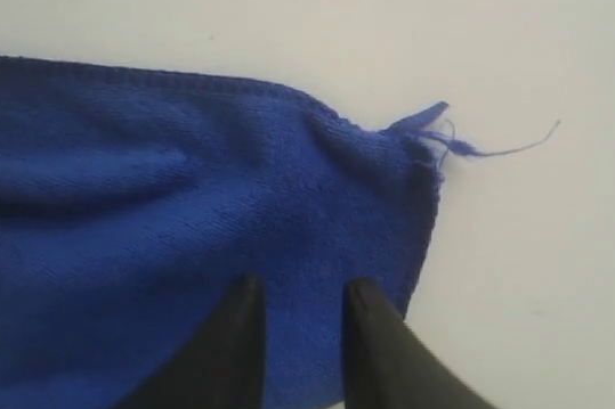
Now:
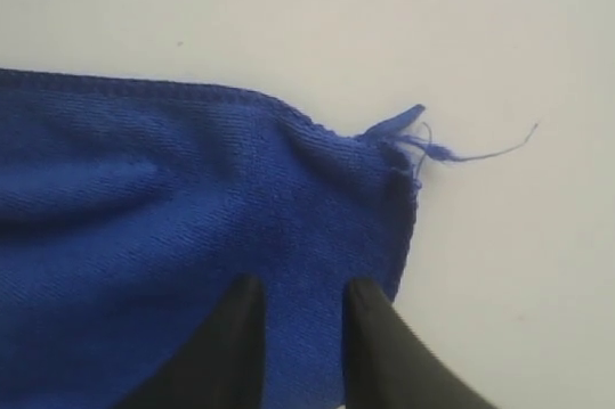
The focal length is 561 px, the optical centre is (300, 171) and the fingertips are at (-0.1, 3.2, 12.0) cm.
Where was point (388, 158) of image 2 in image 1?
[411, 152]
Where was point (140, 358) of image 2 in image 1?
[166, 340]
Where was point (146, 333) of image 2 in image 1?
[172, 315]
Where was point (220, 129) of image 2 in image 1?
[249, 120]
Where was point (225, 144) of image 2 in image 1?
[253, 134]
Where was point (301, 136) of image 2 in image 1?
[327, 128]
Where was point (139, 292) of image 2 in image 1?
[168, 275]
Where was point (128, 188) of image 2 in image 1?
[158, 175]
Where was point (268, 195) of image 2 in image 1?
[295, 184]
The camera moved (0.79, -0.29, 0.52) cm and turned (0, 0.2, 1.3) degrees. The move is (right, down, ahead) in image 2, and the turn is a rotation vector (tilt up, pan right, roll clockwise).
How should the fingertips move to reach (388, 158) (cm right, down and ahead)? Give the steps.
In image 1: (411, 152)
Lens distortion: small
Corrected for the turn = (411, 152) rotated by (0, -0.2, -1.3) degrees = (409, 150)
Disparity in x = 409 − 388 = 21 px
Pixels from centre = 409 − 300 = 109 px
Depth = (focal length × move right − pixels from centre × move ahead) ÷ disparity = (561 × 0.79 − 109 × 0.52) ÷ 21 = (443.19 − 56.68) ÷ 21 = 386.51 ÷ 21 = 18.4 cm
Right of the camera = (x − centre x) × depth ÷ focal length = (388 − 300) × 18.4 ÷ 561 = 2.9 cm
Down from the camera = (y − centre y) × depth ÷ focal length = (158 − 171) × 18.4 ÷ 561 = -0.4 cm
From the fingertips = (right, down, depth) − fingertips = (2.9, -0.4, 18.4) − (-0.1, 3.2, 12.0) = (3.0, -3.6, 6.4) cm
If I closed now, would that point be between the fingertips? no
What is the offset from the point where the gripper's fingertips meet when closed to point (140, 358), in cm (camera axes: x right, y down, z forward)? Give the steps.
In image 1: (166, 340)
Lens distortion: small
Corrected for the turn = (166, 340) rotated by (0, -0.2, -1.3) degrees = (168, 343)
Disparity in x = 168 − 140 = 28 px
Pixels from centre = 168 − 300 = -132 px
Depth = (focal length × move right − pixels from centre × move ahead) ÷ disparity = (561 × 0.79 − (-132) × 0.52) ÷ 28 = (443.19 − (-68.64)) ÷ 28 = 511.83 ÷ 28 = 18.3 cm
Right of the camera = (x − centre x) × depth ÷ focal length = (140 − 300) × 18.3 ÷ 561 = -5.2 cm
Down from the camera = (y − centre y) × depth ÷ focal length = (358 − 171) × 18.3 ÷ 561 = 6.1 cm
From the fingertips = (right, down, depth) − fingertips = (-5.2, 6.1, 18.3) − (-0.1, 3.2, 12.0) = (-5.1, 2.9, 6.3) cm
If I closed now, would that point be between the fingertips? no
